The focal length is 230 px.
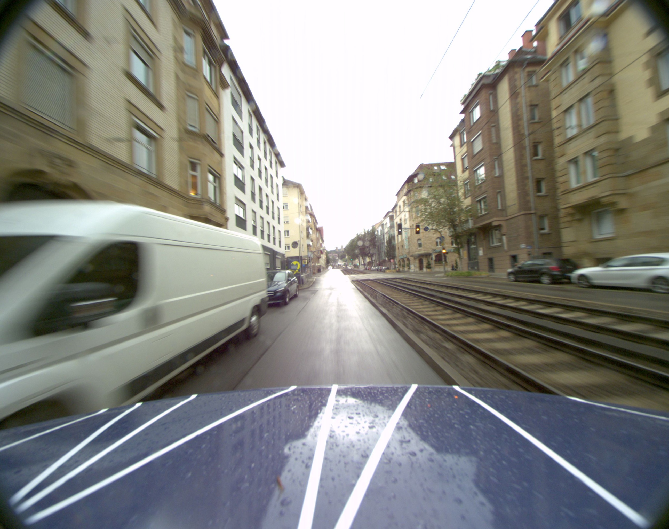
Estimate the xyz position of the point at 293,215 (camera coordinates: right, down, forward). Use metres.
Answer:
(-8.41, -10.43, 47.12)

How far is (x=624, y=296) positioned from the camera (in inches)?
398

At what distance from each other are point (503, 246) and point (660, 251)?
11162 mm

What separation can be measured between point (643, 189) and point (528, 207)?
7803 millimetres

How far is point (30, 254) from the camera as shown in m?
1.93

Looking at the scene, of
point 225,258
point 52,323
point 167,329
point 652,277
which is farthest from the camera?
point 652,277

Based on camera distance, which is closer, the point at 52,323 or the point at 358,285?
the point at 52,323

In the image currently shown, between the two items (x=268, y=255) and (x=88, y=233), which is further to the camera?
(x=268, y=255)

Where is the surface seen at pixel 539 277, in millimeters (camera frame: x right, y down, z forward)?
(11671, 564, 13445)

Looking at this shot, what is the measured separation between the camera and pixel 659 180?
11.5 metres

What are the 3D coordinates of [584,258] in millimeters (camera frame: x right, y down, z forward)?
(16201, -573, 15316)

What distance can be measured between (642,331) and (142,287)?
10.0 metres

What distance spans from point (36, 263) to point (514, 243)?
2698cm

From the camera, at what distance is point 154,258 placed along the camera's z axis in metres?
2.77

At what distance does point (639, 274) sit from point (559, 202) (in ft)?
29.1

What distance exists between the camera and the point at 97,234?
222 cm

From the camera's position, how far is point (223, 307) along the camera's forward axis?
13.5 ft

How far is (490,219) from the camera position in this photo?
75.5 ft

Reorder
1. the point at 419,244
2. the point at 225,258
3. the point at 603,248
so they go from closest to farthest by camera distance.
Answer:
the point at 225,258 < the point at 603,248 < the point at 419,244

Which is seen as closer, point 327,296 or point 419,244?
point 327,296

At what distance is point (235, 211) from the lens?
1659 centimetres

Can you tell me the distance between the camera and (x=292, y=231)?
47.0 meters

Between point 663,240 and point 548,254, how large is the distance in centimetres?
847
